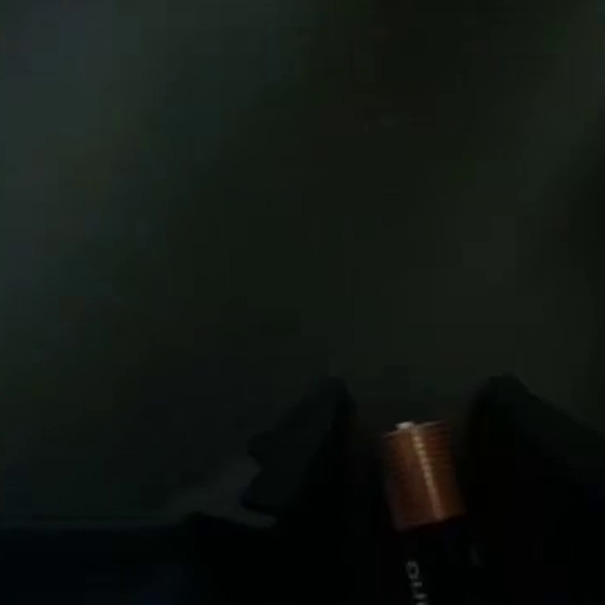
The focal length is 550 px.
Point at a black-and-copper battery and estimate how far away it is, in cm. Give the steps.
Pixel: (424, 494)
Endpoints: (391, 521), (464, 506)
Size in pixels = sqrt((464 - 391)^2 + (521 - 506)^2) = 75 px
True size: about 1.3 cm
Depth = focal length * true size / size in pixels = 550 * 1.3 / 75 = 9.5 cm
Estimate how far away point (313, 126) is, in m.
0.12
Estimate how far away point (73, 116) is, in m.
0.13
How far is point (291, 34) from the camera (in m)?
0.13
